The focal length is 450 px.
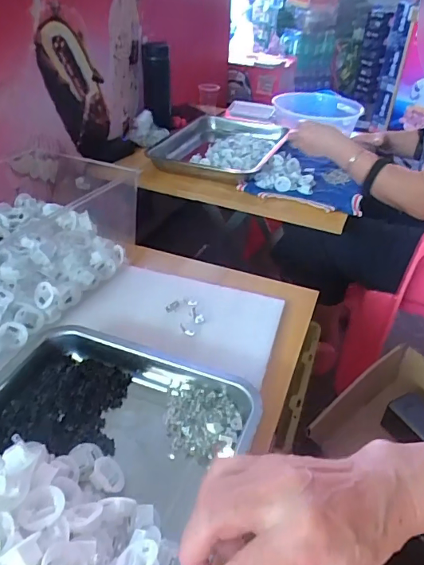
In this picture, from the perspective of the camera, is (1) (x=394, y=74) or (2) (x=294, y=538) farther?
(1) (x=394, y=74)

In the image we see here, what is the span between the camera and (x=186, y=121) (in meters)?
1.188

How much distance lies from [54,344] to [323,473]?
1.172 feet

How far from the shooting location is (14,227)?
61.8 centimetres

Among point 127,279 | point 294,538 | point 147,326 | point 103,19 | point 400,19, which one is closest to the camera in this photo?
point 294,538

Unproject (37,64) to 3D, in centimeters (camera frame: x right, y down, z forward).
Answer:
(-33.5, -41.7, 85.3)

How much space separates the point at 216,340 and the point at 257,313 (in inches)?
3.43

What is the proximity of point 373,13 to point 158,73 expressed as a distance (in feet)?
5.564

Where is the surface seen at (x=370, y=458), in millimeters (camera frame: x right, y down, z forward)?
(108, 120, 304)

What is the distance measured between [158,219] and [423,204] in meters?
0.760

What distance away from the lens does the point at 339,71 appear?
8.448 ft

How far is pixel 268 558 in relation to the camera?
232 millimetres

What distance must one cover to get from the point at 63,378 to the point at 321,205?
0.632m

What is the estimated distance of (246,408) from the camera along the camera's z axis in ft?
1.555

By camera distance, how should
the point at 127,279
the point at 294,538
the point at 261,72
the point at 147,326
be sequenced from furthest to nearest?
the point at 261,72, the point at 127,279, the point at 147,326, the point at 294,538

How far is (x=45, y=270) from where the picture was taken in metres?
0.609

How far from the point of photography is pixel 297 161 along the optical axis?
1004 millimetres

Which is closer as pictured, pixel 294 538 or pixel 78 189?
pixel 294 538

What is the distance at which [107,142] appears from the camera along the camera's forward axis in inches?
41.61

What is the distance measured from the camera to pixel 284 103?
1.231 m

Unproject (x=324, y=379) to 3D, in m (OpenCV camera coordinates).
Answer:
(0.299, 0.256, 1.180)

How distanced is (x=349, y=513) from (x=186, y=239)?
1218 mm

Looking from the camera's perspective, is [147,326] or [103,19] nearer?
[147,326]
